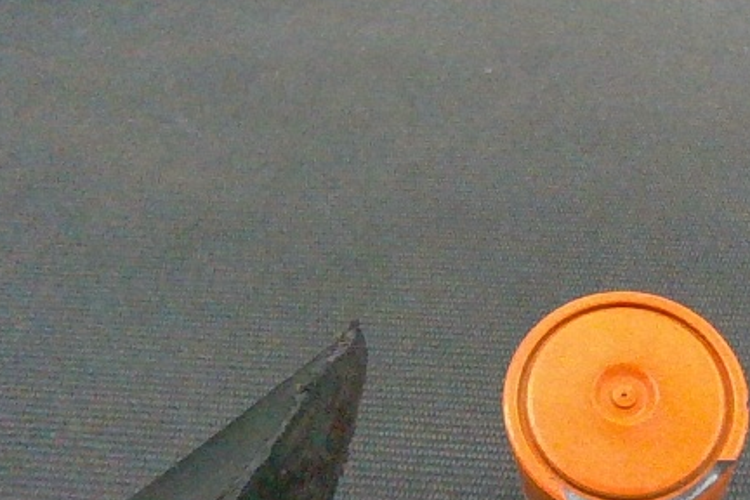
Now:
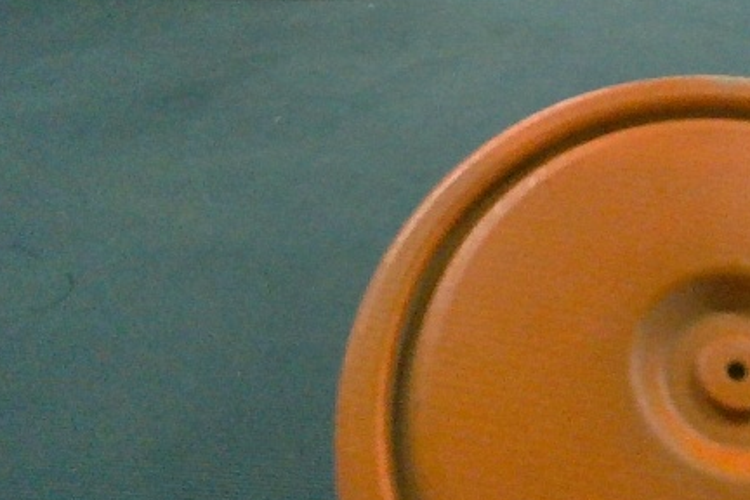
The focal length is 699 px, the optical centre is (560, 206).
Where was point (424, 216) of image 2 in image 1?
moved
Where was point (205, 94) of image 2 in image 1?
out of view
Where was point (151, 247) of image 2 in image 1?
[89, 224]
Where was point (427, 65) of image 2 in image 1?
out of view
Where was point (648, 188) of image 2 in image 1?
moved
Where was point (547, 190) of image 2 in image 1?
moved
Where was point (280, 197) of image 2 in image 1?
[302, 109]
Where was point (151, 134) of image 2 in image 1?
[94, 1]
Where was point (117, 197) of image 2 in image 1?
[35, 121]
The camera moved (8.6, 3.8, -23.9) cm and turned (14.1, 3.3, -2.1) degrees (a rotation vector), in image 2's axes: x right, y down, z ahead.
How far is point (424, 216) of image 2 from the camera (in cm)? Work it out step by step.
Same point in image 1: it moved, so can't triangulate
Depth ≈ 9.6 cm
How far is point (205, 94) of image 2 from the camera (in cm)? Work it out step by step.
Same point in image 1: out of view, so can't triangulate
Depth ≈ 75.1 cm
